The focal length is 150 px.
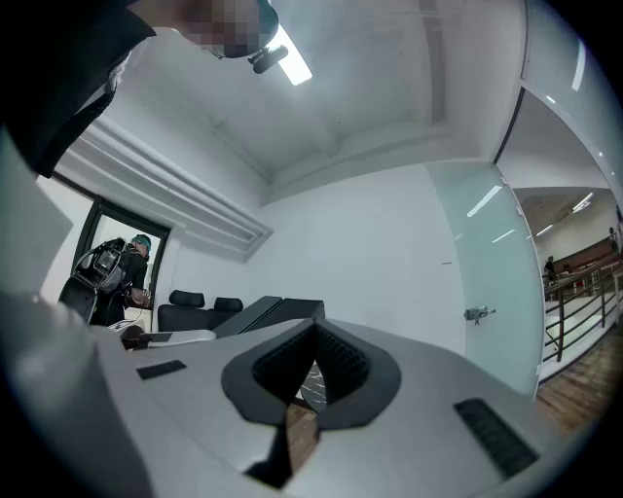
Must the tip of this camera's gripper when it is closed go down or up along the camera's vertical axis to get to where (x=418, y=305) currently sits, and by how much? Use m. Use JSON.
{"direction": "down", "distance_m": 0.415}

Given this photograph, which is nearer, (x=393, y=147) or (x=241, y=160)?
(x=393, y=147)

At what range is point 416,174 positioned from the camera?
4.158 feet

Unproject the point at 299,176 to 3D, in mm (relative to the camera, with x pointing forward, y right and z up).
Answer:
(2247, -260, 1127)

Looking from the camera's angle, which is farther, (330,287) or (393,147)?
(393,147)

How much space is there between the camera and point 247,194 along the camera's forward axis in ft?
6.795

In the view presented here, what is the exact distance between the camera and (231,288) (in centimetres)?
172.9

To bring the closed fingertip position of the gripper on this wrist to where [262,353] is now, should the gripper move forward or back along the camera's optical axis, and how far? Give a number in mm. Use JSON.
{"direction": "back", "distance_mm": 44}

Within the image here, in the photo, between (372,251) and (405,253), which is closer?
(405,253)

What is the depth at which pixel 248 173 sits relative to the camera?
2136 mm

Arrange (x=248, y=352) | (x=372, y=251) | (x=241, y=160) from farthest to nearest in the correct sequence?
(x=241, y=160), (x=372, y=251), (x=248, y=352)

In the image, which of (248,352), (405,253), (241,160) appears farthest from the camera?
(241,160)

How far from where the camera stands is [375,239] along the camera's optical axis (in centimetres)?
129.4

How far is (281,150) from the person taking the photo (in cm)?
214.0

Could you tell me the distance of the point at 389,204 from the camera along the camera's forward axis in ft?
4.333

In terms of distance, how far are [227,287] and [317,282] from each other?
1193 millimetres

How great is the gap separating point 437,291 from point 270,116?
2.732m

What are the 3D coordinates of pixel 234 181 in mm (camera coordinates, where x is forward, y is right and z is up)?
(1864, -1170, 932)

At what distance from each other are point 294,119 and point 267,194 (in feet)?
4.255

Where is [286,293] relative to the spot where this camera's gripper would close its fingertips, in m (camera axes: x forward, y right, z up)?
(1.435, -0.305, -0.463)

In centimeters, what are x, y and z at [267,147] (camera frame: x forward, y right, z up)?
(205.3, -77.6, 159.3)

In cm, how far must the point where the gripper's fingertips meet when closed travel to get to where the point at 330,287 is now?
129.3

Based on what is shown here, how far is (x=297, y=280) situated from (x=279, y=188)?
5.431 feet

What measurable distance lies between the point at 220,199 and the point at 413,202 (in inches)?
73.42

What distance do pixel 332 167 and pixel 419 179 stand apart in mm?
1213

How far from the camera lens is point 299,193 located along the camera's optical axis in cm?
195.3

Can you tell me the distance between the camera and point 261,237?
6.600 ft
